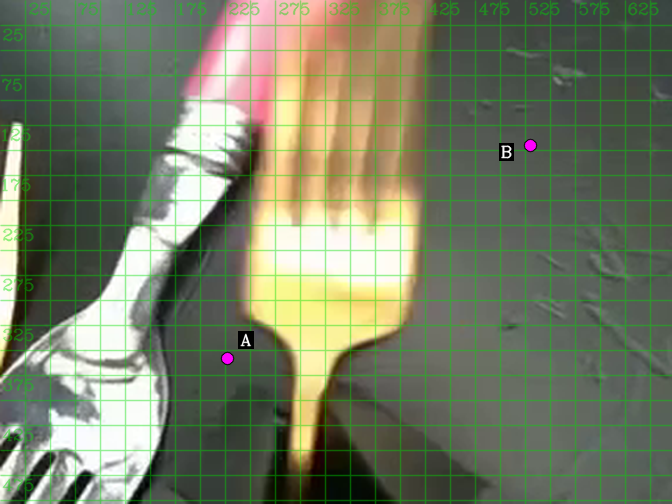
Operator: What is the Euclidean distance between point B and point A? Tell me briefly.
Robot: Looks like 0.055 metres.
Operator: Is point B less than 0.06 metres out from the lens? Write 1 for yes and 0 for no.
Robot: 0
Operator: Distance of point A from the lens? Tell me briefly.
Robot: That's 0.107 metres.
